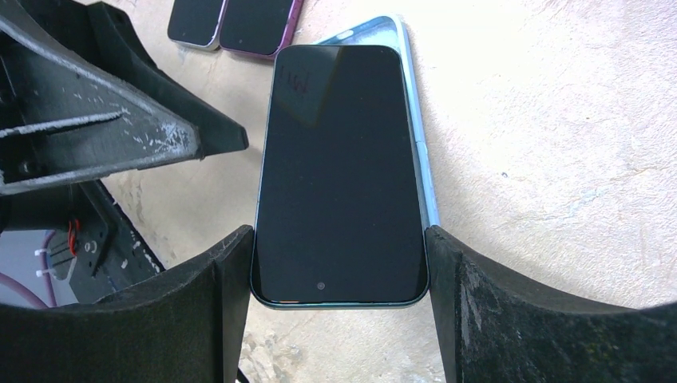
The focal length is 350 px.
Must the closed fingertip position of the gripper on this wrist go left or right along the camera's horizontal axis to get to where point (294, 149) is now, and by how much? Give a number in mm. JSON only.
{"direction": "left", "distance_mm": 22}

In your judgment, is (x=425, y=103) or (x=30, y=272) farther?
(x=30, y=272)

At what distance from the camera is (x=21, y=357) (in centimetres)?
4.4

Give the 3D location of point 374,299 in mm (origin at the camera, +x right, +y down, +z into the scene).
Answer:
(11, 38, 128)

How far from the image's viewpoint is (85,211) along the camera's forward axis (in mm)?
384

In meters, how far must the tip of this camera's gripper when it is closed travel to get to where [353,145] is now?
0.04

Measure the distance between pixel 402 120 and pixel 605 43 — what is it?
9.5 centimetres

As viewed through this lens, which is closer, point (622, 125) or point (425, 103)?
point (622, 125)

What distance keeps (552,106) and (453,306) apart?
0.373ft

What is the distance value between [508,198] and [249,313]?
0.652 ft

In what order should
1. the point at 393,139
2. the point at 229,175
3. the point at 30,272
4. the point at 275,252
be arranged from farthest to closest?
the point at 30,272
the point at 229,175
the point at 393,139
the point at 275,252

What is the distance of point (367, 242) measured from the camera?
138mm

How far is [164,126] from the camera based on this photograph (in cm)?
14.6

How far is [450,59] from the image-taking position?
18.8cm

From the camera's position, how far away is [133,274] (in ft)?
1.13

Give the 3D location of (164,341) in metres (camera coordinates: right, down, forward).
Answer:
(-0.037, 0.029, 0.070)

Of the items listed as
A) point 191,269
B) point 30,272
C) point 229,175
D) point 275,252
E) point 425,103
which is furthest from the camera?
point 30,272

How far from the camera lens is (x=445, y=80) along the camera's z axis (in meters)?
0.19

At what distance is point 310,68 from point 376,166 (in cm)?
7.3

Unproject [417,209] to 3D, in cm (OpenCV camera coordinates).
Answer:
(3.1, 0.5, 14.7)

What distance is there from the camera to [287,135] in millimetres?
165

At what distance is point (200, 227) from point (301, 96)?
174mm

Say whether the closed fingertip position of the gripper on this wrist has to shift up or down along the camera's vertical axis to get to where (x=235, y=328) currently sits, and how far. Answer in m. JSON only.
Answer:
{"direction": "down", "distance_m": 0.029}

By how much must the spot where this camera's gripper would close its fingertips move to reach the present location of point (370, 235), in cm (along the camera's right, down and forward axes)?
(1.2, 0.0, -1.0)

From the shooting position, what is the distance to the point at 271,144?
16.2 centimetres

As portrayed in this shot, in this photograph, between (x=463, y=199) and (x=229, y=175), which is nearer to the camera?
(x=463, y=199)

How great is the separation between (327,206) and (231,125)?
0.298ft
